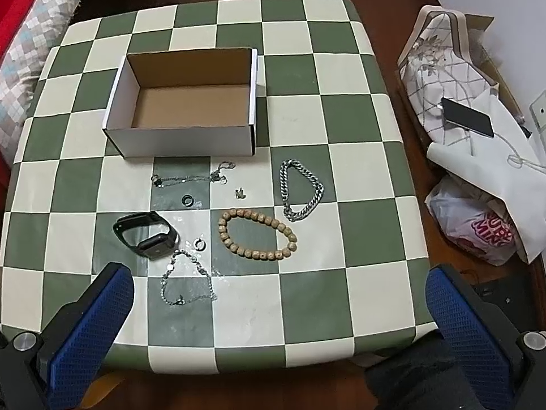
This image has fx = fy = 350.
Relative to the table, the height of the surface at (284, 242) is 0.0 inches.
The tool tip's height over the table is 10.3 inches.
